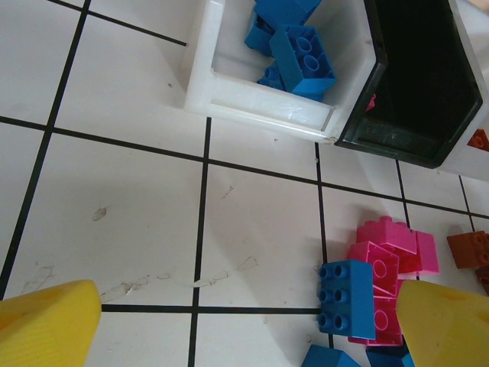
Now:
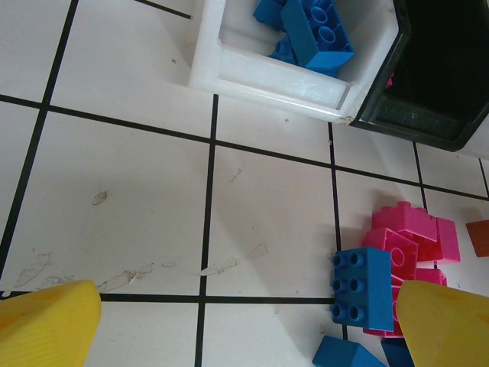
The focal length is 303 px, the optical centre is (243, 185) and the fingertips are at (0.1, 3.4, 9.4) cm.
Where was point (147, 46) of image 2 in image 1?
[145, 71]
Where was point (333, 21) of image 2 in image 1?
[317, 51]
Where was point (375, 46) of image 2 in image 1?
[355, 73]
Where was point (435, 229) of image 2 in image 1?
[414, 242]
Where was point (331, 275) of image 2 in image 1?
[318, 286]
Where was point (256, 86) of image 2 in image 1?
[246, 110]
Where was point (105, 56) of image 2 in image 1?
[105, 80]
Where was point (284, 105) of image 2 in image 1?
[273, 126]
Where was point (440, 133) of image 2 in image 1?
[419, 152]
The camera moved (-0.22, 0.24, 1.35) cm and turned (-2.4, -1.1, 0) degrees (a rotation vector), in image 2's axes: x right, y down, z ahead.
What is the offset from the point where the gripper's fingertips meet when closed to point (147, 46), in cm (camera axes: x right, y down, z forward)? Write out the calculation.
Match in image 1: (145, 71)
Lens distortion: small, but the shift is too small to rely on once the turn is undone
Depth ≈ 20.7 cm
Right of the camera = (x − centre x) × depth / focal length = (147 − 243) × 20.7 / 303 = -6.6 cm
Down from the camera = (y − centre y) × depth / focal length = (46 − 185) × 20.7 / 303 = -9.5 cm
From the fingertips = (right, down, depth) − fingertips = (-6.6, -9.5, 20.7) − (0.1, 3.4, 9.4) = (-6.7, -12.9, 11.3) cm
Between the fingers? no
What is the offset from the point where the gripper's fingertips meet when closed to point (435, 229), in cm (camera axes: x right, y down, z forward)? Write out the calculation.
Match in image 1: (414, 242)
Lens distortion: small
Without the rotation = (414, 242) rotated by (2.4, 1.1, 0) degrees = (421, 230)
Disparity in x = 421 − 435 = -14 px
Pixels from centre = 421 − 243 = 178 px
Depth = (focal length × move right − pixels from centre × move ahead) / disparity = (303 × (-0.22) − 178 × 1.35) / (-14) = (-66.66 − 240.3) / (-14) = -306.96 / (-14) = 21.9 cm
Right of the camera ≈ 14.0 cm
Down from the camera ≈ 3.3 cm
From the fingertips = (right, down, depth) − fingertips = (14.0, 3.3, 21.9) − (0.1, 3.4, 9.4) = (13.9, -0.1, 12.5) cm
Between the fingers? no
